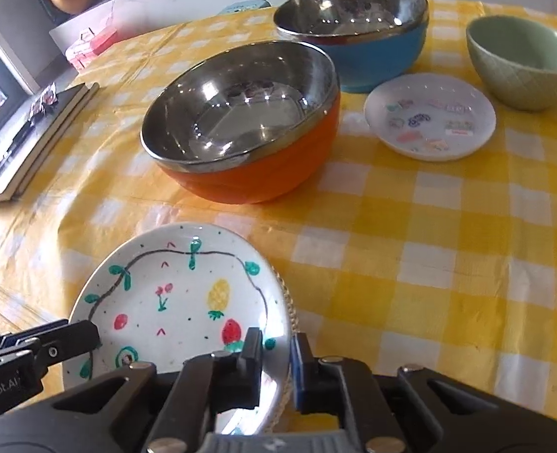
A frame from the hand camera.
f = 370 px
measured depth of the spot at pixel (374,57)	24.3cm
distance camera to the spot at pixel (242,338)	16.3cm
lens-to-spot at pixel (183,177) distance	20.0cm
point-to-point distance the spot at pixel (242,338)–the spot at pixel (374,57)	20.9cm
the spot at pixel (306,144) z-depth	19.2cm
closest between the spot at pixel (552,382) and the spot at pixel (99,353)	The spot at pixel (552,382)
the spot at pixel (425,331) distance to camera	17.2cm
